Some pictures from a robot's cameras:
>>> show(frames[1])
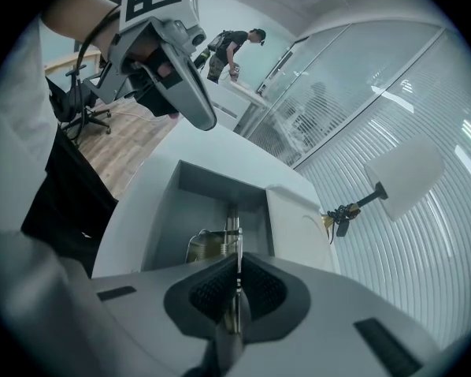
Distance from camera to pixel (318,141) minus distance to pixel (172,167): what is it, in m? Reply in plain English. The range offset of pixel (318,141) beyond pixel (172,167) is 0.440 m.
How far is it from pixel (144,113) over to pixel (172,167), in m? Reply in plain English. Measured point to point, pixel (144,113) and pixel (172,167) are 1.960 m apart.
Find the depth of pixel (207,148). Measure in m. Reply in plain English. The range from the camera to pixel (207,148) is 0.259 m.
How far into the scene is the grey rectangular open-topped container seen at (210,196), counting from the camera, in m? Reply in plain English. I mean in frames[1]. The camera sees the grey rectangular open-topped container seen at (210,196) at a depth of 0.177 m.
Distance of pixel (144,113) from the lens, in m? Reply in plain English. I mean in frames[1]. Measured from the camera, pixel (144,113) is 1.313 m away.
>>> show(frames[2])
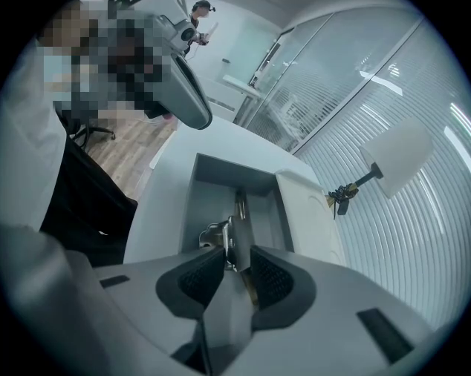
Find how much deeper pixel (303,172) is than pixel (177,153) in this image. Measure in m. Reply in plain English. The extra depth of pixel (303,172) over pixel (177,153) is 0.254 m.
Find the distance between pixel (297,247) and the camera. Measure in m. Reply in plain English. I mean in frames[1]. Pixel (297,247) appears at a camera distance of 0.132 m.
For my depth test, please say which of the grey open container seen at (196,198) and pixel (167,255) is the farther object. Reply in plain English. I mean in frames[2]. Of the grey open container seen at (196,198) and pixel (167,255), the one farther from the camera is the grey open container seen at (196,198).
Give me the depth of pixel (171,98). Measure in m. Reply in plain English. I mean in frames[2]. Along the camera's viewing axis, pixel (171,98) is 0.080 m out.
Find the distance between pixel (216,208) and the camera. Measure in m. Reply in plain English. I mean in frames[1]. Looking through the camera, pixel (216,208) is about 0.175 m away.
